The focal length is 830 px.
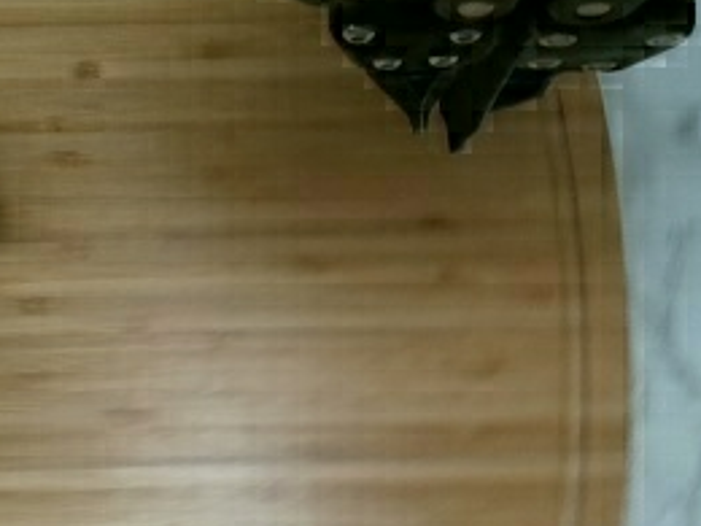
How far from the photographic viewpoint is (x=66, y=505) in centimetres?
30.7

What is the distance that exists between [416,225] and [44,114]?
0.515 ft

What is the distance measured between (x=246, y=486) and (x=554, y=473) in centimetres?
12.0

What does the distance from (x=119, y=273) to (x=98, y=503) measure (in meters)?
0.088

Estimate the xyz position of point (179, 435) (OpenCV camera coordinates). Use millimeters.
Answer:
(-66, 67, 316)

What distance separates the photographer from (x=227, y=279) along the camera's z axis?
32.8cm

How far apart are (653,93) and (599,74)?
0.024 meters

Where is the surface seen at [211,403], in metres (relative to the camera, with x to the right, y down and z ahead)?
(-0.054, 0.055, 0.320)

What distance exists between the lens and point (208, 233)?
12.99 inches

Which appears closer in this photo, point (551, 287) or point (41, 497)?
point (41, 497)

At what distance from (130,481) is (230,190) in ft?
0.395

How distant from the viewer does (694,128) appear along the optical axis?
0.369 m

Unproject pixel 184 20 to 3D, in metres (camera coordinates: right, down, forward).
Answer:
(-0.069, -0.100, 0.342)

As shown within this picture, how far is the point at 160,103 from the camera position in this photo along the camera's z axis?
13.19 inches

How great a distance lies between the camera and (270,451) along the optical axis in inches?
12.61

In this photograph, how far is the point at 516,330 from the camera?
341 mm

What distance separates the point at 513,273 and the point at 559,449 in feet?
0.234

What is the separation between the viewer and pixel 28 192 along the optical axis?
322 millimetres

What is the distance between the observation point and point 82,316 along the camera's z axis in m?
0.318

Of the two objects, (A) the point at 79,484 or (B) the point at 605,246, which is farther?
(B) the point at 605,246
